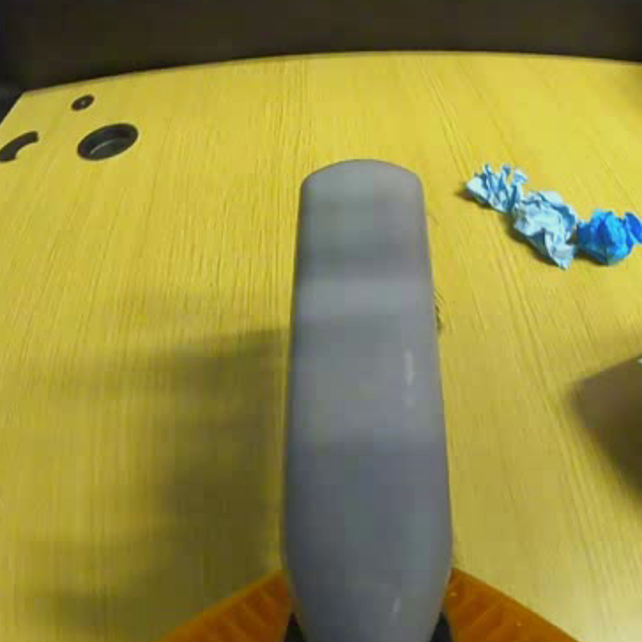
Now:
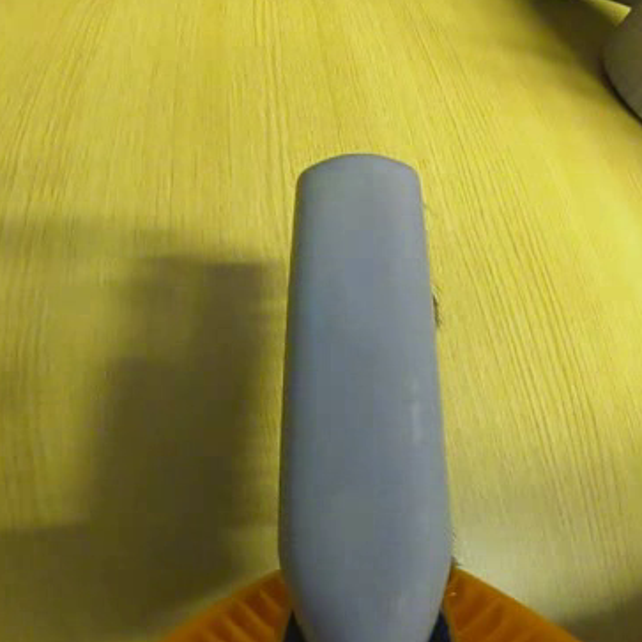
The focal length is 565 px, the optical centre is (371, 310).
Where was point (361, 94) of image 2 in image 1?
hidden
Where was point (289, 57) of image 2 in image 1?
hidden
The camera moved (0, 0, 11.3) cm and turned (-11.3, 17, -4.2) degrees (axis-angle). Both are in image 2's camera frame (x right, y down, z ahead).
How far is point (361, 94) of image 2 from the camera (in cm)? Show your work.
Same point in image 1: hidden, so can't triangulate
Estimated depth ≈ 32.4 cm
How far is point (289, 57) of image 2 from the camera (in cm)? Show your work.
Same point in image 1: hidden, so can't triangulate
Estimated depth ≈ 32.1 cm
